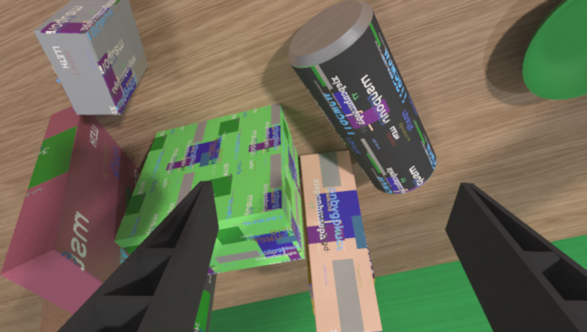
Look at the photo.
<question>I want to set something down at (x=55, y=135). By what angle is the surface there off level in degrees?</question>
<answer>90°</answer>
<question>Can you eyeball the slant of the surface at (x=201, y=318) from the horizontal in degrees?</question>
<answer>90°</answer>
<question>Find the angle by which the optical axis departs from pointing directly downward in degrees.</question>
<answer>45°</answer>
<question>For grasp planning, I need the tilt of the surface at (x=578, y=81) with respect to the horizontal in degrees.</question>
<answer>53°</answer>
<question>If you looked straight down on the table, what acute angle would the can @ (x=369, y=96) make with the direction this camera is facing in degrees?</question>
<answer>29°</answer>
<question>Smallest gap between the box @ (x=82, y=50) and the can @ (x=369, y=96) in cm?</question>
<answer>9.2 centimetres</answer>
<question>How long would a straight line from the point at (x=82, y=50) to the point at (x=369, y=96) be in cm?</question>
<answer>14.6 centimetres</answer>
